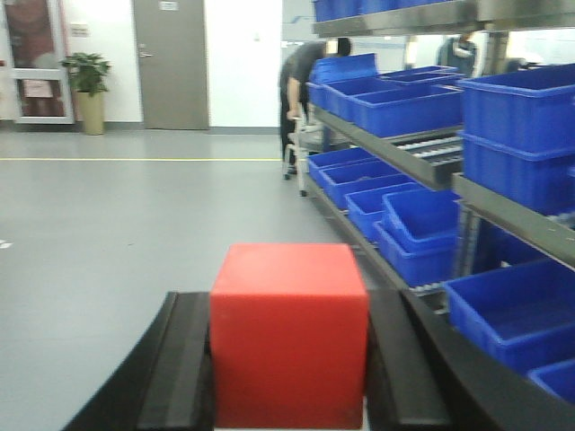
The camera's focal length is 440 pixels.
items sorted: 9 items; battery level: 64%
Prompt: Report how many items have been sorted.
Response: 9 items

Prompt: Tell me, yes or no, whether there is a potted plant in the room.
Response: Yes, there is.

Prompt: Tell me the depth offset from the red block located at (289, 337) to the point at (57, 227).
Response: 9ft

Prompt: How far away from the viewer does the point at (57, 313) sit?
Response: 6ft

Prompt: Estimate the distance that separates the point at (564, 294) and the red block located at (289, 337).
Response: 6ft

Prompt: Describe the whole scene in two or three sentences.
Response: A red block is held between dark gripper fingers in the foreground of a large indoor room with a smooth grey floor. Metal shelving filled with blue bins runs along the right side, with people partly visible near it. In the background there are white walls, a grey door and a potted plant.

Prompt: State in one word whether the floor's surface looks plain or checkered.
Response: Plain

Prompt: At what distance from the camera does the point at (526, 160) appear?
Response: 4ft

